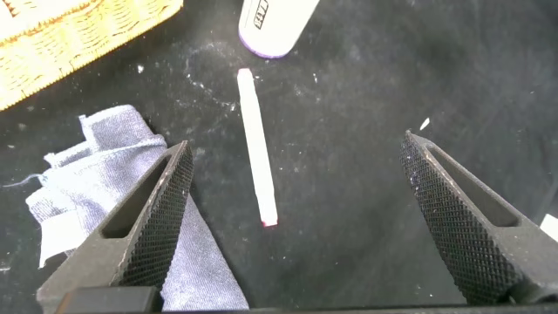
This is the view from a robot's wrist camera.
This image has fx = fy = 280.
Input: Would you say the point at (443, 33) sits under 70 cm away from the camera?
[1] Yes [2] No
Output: 1
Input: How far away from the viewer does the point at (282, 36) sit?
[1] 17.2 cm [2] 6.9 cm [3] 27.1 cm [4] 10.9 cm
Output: 3
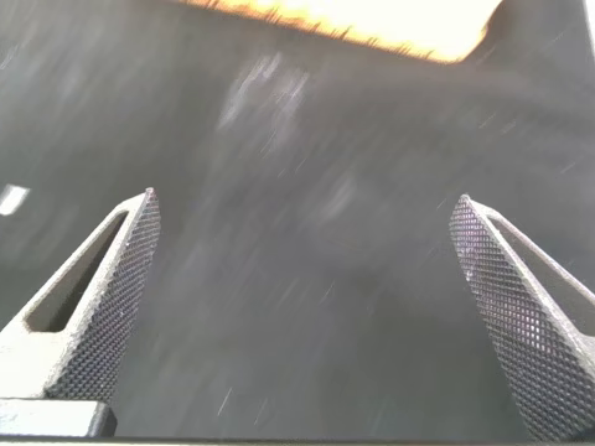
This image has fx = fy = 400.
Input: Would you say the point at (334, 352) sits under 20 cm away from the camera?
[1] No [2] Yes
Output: 1
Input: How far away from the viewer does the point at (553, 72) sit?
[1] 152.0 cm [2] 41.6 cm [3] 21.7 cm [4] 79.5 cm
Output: 2
